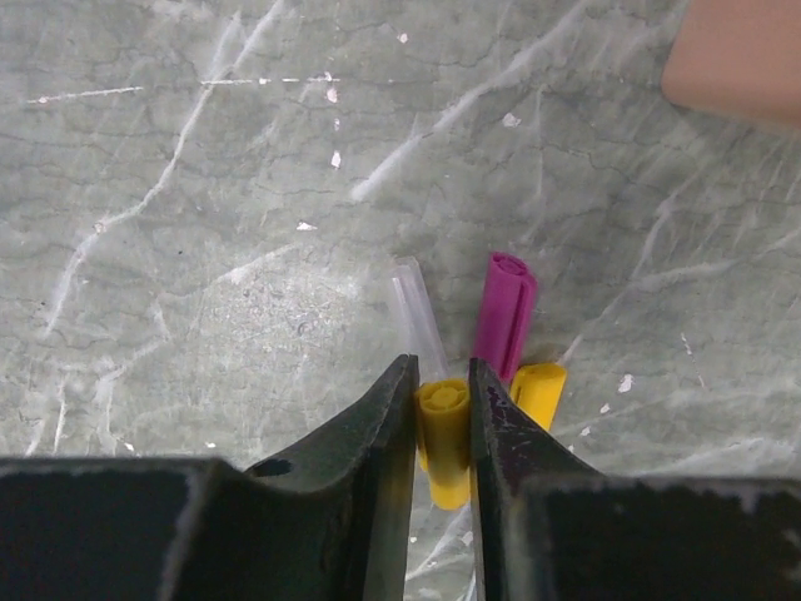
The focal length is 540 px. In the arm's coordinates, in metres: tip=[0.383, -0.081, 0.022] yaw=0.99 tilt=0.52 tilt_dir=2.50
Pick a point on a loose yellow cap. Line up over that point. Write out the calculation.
Loose yellow cap: at (443, 432)
Where the gripper would land: (447, 367)
Error right in the image ≈ -0.001 m
Error up in the image ≈ -0.001 m
Image right, in the arm's axes = (cos(yaw), sin(yaw)) = (cos(0.99), sin(0.99)) = (0.549, 0.836)
Image up, in the arm's axes = (-sin(yaw), cos(yaw)) = (-0.836, 0.549)
Move = error right × image right + error up × image up = -0.001 × (0.549, 0.836) + (-0.001) × (-0.836, 0.549) = (0.000, -0.001) m
Goal = tip + move = (0.383, -0.081) + (0.000, -0.001) = (0.383, -0.082) m
Distance to move = √(0.000² + (-0.001)²) = 0.001 m
Lined up to begin with (within 0.02 m)? 0.001 < 0.02, so yes
